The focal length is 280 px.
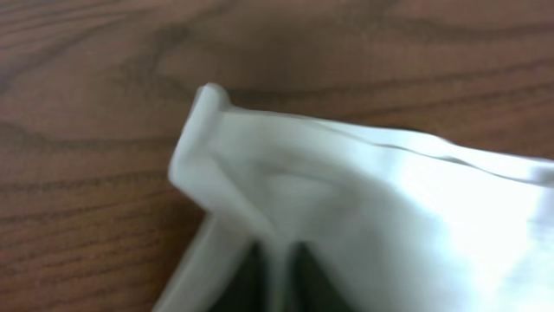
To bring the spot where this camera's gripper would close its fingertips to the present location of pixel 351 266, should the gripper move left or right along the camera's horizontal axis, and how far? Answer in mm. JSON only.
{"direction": "right", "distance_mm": 27}

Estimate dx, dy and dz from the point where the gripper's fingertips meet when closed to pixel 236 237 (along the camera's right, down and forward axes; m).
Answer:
(-0.015, -0.004, 0.009)

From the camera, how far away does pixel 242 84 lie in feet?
0.410

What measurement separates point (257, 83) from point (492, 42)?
0.342 ft

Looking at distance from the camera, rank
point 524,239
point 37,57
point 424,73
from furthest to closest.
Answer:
point 37,57 → point 424,73 → point 524,239

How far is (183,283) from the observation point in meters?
0.100

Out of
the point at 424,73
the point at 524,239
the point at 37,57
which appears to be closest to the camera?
the point at 524,239

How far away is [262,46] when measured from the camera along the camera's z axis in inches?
5.17

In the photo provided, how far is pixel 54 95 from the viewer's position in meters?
0.132

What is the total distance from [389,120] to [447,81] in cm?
3.1

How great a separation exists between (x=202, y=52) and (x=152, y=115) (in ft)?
0.125

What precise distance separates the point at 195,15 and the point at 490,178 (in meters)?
0.149

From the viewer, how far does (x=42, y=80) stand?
136 millimetres

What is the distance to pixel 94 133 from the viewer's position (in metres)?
0.123

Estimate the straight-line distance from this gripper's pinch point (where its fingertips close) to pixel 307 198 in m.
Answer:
0.025

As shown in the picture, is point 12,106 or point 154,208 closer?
point 154,208

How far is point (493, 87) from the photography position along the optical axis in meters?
0.115

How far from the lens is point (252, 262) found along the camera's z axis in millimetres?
76

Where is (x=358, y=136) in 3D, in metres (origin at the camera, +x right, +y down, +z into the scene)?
(0.031, -0.008, 0.112)

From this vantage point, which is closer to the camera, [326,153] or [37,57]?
[326,153]

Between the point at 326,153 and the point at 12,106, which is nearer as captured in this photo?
the point at 326,153

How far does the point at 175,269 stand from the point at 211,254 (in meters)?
0.014

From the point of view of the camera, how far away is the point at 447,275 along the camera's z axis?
95 millimetres

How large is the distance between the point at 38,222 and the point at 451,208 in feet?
0.521

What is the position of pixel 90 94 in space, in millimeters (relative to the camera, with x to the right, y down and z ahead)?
(-89, -29, 130)

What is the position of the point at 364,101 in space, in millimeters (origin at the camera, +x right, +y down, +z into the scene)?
(36, -23, 117)
